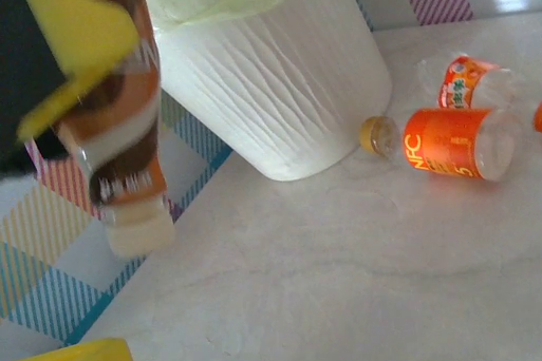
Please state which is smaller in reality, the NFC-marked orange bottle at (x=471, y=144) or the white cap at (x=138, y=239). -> white cap
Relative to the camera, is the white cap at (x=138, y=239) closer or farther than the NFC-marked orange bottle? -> closer
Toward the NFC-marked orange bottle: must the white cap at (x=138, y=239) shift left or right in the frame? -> right
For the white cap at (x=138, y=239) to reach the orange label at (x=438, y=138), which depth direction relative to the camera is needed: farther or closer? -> farther
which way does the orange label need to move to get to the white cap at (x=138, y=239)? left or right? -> left
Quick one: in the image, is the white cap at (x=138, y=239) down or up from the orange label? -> down
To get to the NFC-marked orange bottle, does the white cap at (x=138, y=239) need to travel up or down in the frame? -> up
